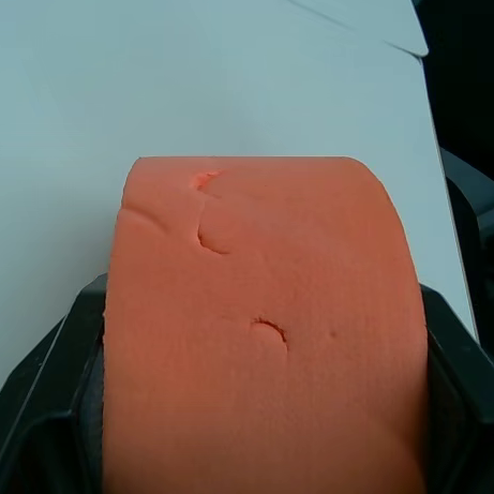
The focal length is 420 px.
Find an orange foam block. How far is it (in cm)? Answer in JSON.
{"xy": [264, 301], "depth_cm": 6.4}
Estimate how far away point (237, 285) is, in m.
0.065
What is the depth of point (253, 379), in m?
0.060
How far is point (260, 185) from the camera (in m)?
0.079
